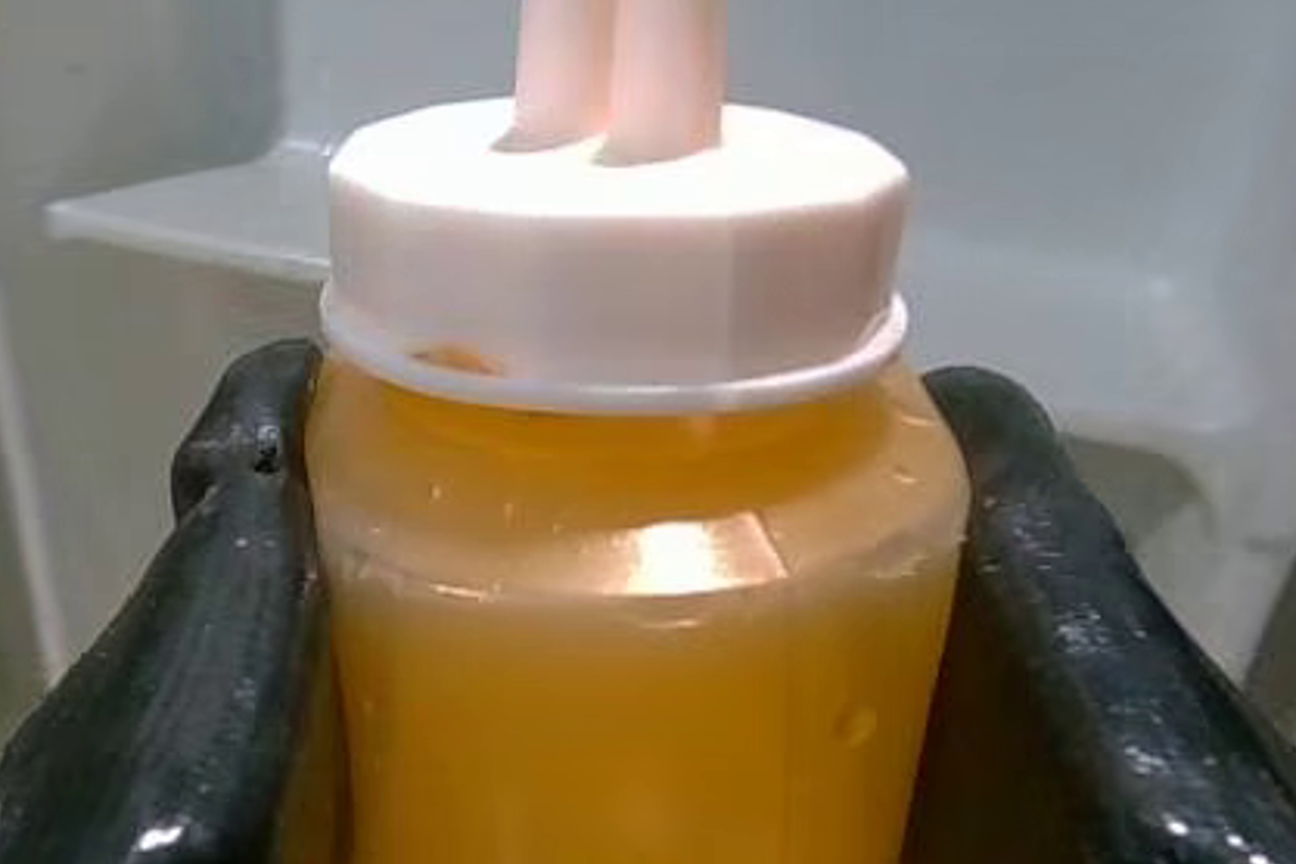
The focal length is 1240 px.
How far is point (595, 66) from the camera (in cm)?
6.9
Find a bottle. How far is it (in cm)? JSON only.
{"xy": [635, 473], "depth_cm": 6.4}
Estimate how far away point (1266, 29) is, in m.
0.260
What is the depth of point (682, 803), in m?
0.067
